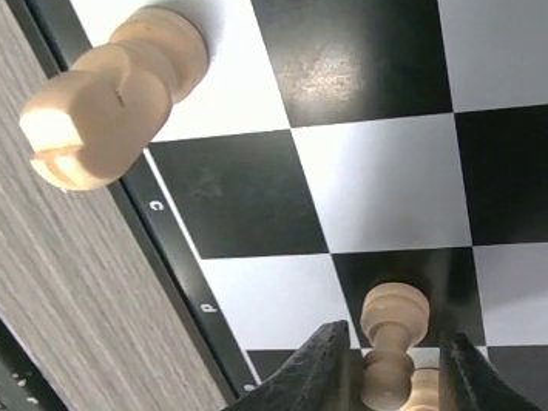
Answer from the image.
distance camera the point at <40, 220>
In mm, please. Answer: 194
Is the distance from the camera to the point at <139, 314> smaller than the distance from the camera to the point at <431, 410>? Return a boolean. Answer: False
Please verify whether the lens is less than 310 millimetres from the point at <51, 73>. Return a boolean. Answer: True
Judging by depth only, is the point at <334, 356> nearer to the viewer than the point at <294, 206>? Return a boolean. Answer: True
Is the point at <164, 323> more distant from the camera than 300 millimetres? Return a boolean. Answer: False
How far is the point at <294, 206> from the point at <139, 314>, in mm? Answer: 85
